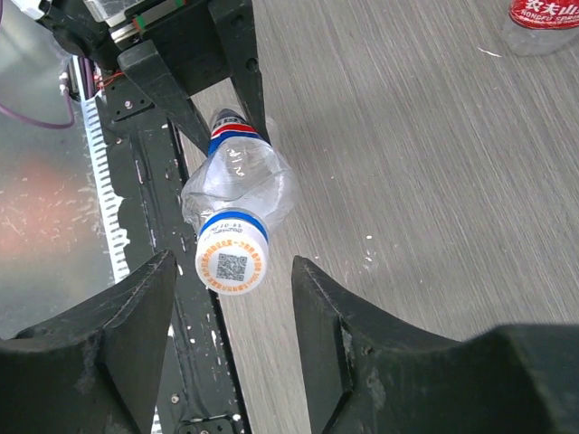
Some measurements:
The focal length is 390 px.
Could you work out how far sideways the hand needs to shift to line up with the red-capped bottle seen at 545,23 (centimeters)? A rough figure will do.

right 29

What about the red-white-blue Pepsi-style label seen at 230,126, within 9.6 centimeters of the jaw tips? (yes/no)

no

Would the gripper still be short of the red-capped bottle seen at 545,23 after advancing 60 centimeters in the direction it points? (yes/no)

no

